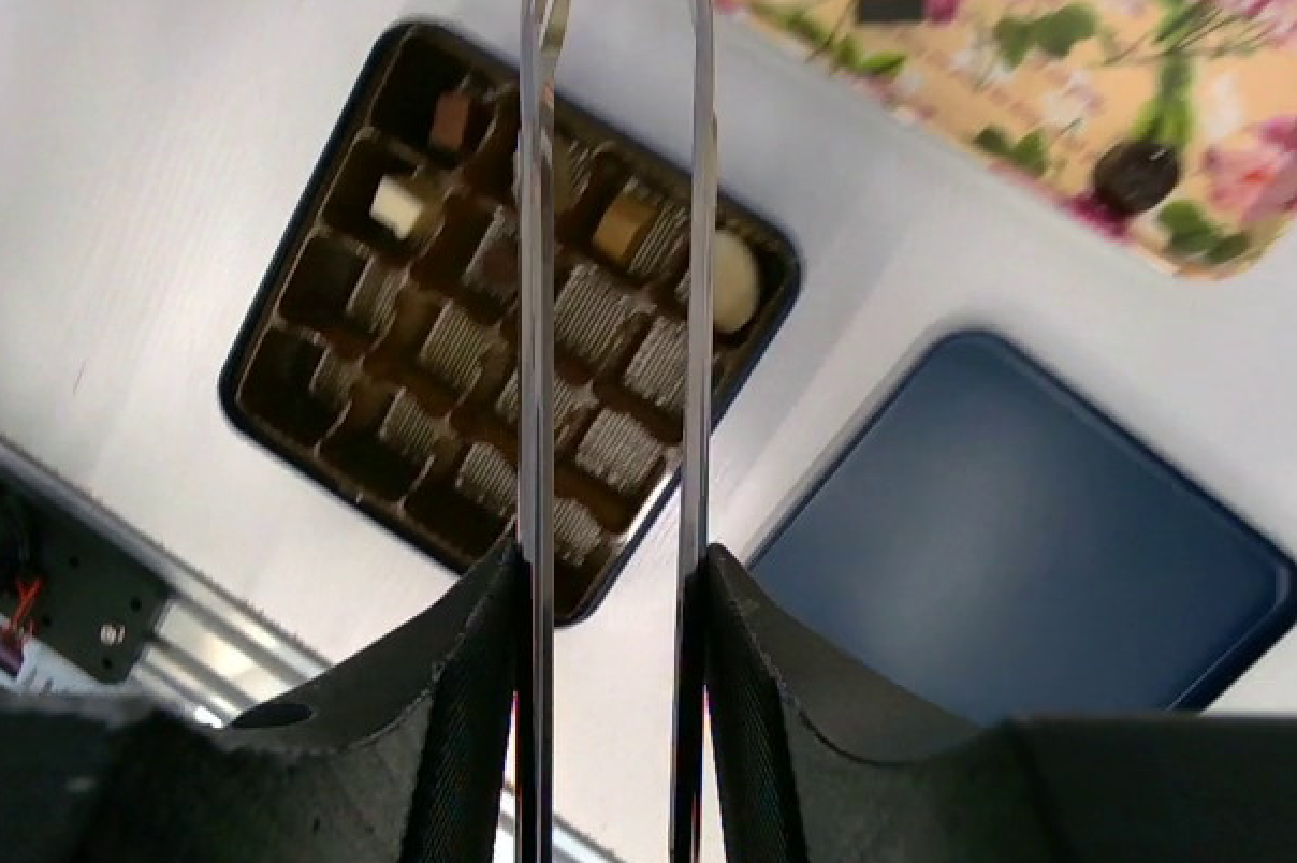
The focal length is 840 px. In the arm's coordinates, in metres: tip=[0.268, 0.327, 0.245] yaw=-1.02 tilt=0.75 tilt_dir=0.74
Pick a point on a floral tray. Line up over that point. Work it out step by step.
Floral tray: pixel (1130, 80)
Where the gripper would land: (711, 432)
Gap right in the image ≈ 0.158 m
Gap up in the image ≈ 0.138 m
Image right, in the arm's axes = (cos(yaw), sin(yaw)) = (cos(-1.02), sin(-1.02)) = (0.523, -0.852)
Image up, in the arm's axes = (-sin(yaw), cos(yaw)) = (0.852, 0.523)
Move = gap right × image right + gap up × image up = 0.158 × (0.523, -0.852) + 0.138 × (0.852, 0.523) = (0.200, -0.062) m
New position = tip + move = (0.268, 0.327) + (0.200, -0.062) = (0.468, 0.265) m
Length of the move = √(0.200² + (-0.062)²) = 0.209 m
Lined up to begin with (within 0.02 m)? 0.209 ≥ 0.02, so no
